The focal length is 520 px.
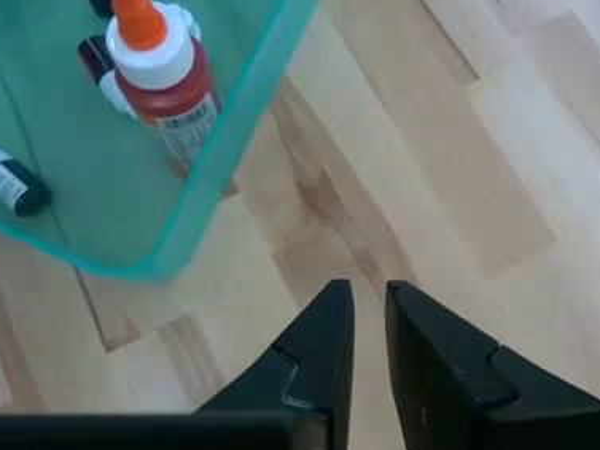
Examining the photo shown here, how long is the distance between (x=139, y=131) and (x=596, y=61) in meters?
0.255

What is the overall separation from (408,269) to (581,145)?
11.8 centimetres

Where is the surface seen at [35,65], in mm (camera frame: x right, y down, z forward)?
(-142, -86, 286)

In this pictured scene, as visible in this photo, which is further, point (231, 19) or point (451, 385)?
point (231, 19)

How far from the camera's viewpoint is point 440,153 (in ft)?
0.884

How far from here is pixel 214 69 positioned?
0.932 ft

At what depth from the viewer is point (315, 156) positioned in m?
0.270

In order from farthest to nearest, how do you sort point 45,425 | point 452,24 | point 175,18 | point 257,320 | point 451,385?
1. point 452,24
2. point 257,320
3. point 175,18
4. point 451,385
5. point 45,425

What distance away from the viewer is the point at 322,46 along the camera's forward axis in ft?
0.948

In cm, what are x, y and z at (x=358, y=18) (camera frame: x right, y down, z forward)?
(3.4, -11.8, 29.4)

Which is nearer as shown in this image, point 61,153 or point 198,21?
point 61,153

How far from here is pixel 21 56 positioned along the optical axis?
0.944 feet

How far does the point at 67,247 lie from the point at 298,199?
0.114 meters

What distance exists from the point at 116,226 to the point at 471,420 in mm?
226

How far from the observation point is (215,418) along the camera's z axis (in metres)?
0.037

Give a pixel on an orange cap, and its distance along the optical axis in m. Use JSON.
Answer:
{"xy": [140, 24], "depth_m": 0.170}

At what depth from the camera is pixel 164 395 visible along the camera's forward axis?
238mm

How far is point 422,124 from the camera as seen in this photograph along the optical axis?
10.79 inches
